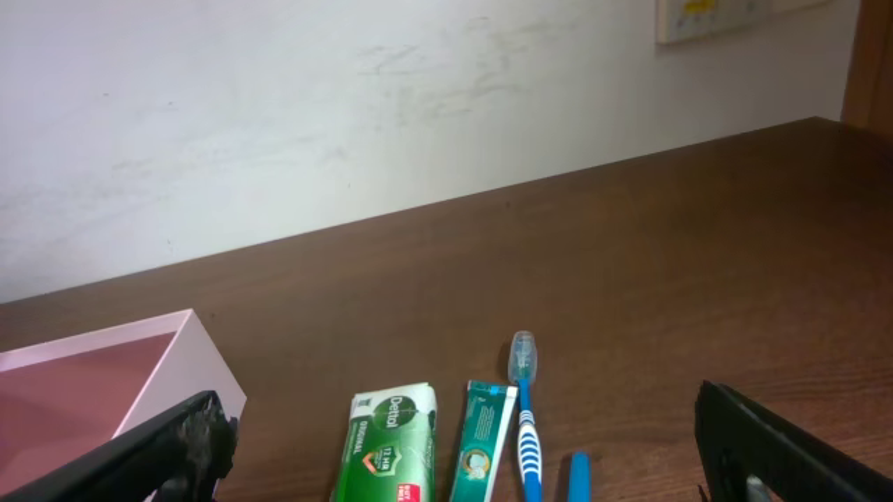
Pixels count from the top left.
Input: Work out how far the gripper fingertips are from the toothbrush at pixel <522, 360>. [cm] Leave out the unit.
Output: 22.6
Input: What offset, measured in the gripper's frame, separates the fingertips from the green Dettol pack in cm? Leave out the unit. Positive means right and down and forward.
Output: (-3.1, 14.0, 9.8)
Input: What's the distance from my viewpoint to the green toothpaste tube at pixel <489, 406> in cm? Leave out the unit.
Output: 29.1
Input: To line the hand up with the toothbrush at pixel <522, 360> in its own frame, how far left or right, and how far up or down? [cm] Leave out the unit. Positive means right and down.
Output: (5.4, 12.7)
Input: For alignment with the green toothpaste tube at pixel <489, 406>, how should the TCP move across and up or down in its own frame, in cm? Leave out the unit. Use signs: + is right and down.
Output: (2.9, 14.2)
